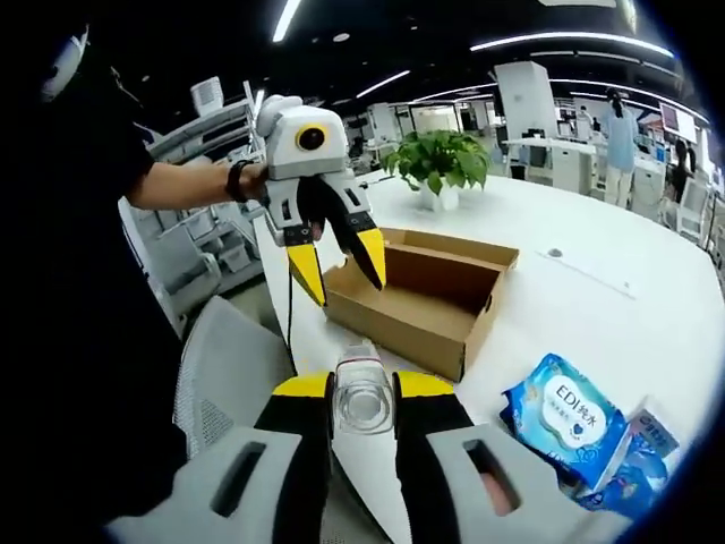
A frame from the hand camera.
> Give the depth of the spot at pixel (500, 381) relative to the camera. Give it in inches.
About 10.2 inches
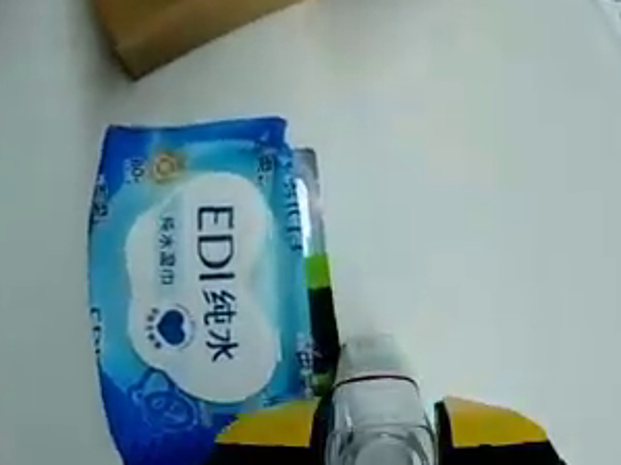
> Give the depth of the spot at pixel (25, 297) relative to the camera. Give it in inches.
About 9.8 inches
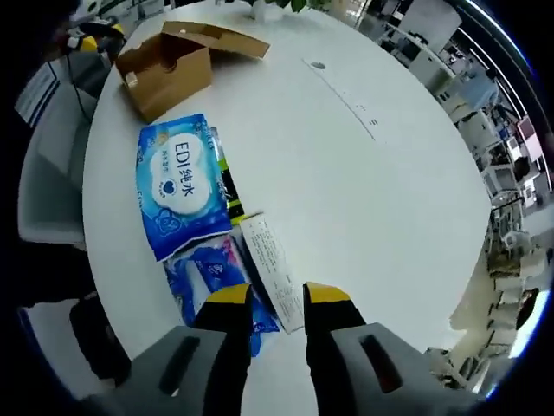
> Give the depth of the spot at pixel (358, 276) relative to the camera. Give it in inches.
About 8.9 inches
